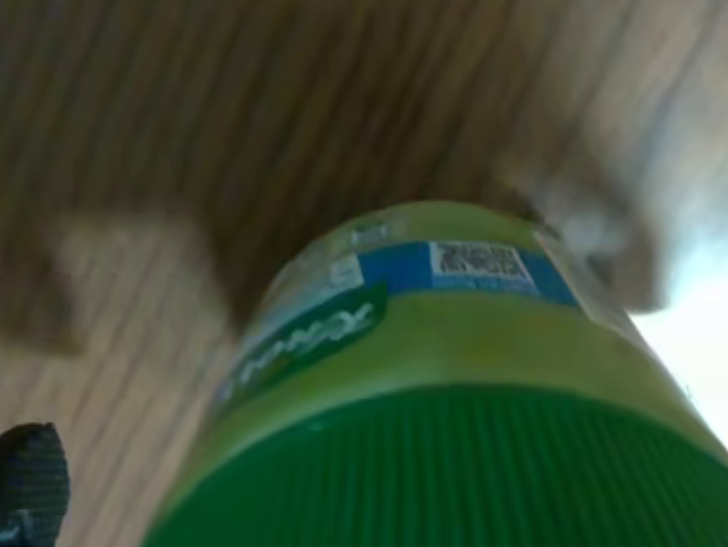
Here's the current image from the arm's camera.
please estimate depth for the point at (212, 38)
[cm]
10.2cm.
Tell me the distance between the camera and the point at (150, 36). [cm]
10.2cm.
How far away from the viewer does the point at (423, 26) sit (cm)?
9.8cm.
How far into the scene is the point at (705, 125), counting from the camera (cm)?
10.1cm.
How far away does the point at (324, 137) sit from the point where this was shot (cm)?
10.6cm.
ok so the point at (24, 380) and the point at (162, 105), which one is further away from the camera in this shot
The point at (24, 380).
